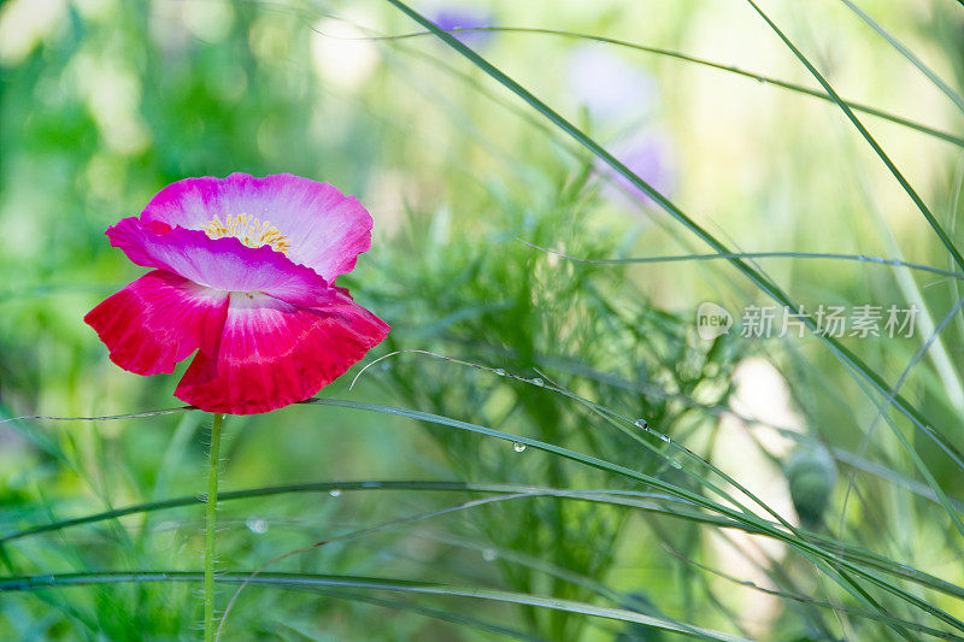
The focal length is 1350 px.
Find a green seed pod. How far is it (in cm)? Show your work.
Location: (810, 483)
Edge pixels: (809, 447), (812, 526)
Apparent size = sqrt((812 - 809)^2 + (526 - 447)^2) = 79 px
Physical size ≈ 2.0 cm
Depth = focal length * physical size / apparent size = 1350 * 2.0 / 79 = 34.2 cm
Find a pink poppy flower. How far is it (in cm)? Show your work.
Location: (241, 289)
Edge pixels: (84, 318), (369, 246)
Apparent size = sqrt((369 - 84)^2 + (318 - 246)^2) = 294 px
Physical size ≈ 6.0 cm
Depth = focal length * physical size / apparent size = 1350 * 6.0 / 294 = 27.6 cm
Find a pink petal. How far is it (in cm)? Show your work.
Location: (278, 205)
Edge pixels: (160, 190), (370, 234)
Apparent size = sqrt((370 - 160)^2 + (234 - 190)^2) = 215 px
Physical size ≈ 4.6 cm
Depth = focal length * physical size / apparent size = 1350 * 4.6 / 215 = 28.9 cm
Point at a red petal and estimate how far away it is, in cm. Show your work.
Location: (278, 353)
Edge pixels: (175, 392), (380, 319)
Apparent size = sqrt((380 - 175)^2 + (392 - 319)^2) = 218 px
Physical size ≈ 4.4 cm
Depth = focal length * physical size / apparent size = 1350 * 4.4 / 218 = 27.2 cm
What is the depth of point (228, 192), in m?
0.291
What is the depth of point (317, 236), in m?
0.287
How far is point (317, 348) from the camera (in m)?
0.272
